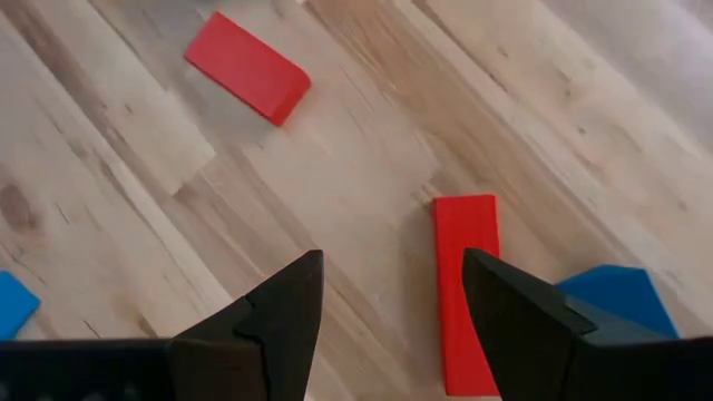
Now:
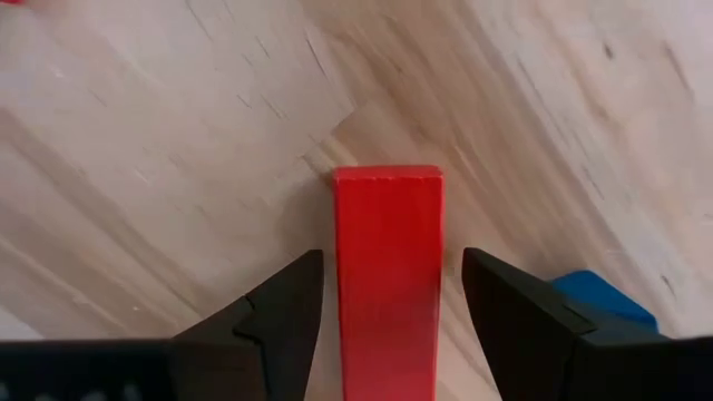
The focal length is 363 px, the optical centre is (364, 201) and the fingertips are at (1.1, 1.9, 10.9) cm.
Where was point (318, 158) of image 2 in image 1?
[420, 195]
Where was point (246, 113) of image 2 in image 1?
[381, 172]
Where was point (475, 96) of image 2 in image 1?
[508, 156]
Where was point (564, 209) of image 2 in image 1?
[578, 223]
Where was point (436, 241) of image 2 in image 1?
[496, 244]
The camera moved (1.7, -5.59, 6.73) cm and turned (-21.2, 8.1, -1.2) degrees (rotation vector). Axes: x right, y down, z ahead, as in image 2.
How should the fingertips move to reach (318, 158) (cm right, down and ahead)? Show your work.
Same point in image 1: (420, 195)
Lens distortion: small
Without the rotation = (420, 195) rotated by (21.2, -8.1, 1.2) degrees = (372, 55)
Shift in y = 55 - 158 = -103 px
Pixels from centre = 55 - 201 = -146 px
Depth = (focal length * move down - pixels from centre * move ahead) / shift = (363 * (-5.59) - (-146) * 6.73) / (-103) = (-2029.17 - (-982.58)) / (-103) = -1046.59 / (-103) = 10.2 cm
Right of the camera = (x - centre x) * depth / focal length = (318 - 364) * 10.2 / 363 = -1.3 cm
Down from the camera = (y - centre y) * depth / focal length = (158 - 201) * 10.2 / 363 = -1.2 cm
From the fingertips = (right, down, depth) - fingertips = (-1.3, -1.2, 10.2) - (1.1, 1.9, 10.9) = (-2.4, -3.1, -0.7) cm
Is that point where the fingertips would close? no
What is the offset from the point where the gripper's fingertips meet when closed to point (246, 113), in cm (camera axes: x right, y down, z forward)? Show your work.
Same point in image 1: (381, 172)
Lens distortion: small
Without the rotation = (381, 172) rotated by (21.2, -8.1, 1.2) degrees = (330, 25)
Shift in y = 25 - 113 = -88 px
Pixels from centre = 25 - 201 = -176 px
Depth = (focal length * move down - pixels from centre * move ahead) / shift = (363 * (-5.59) - (-176) * 6.73) / (-88) = (-2029.17 - (-1184.48)) / (-88) = -844.69 / (-88) = 9.6 cm
Right of the camera = (x - centre x) * depth / focal length = (246 - 364) * 9.6 / 363 = -3.1 cm
Down from the camera = (y - centre y) * depth / focal length = (113 - 201) * 9.6 / 363 = -2.3 cm
From the fingertips = (right, down, depth) - fingertips = (-3.1, -2.3, 9.6) - (1.1, 1.9, 10.9) = (-4.2, -4.2, -1.3) cm
Is that point where the fingertips would close? no
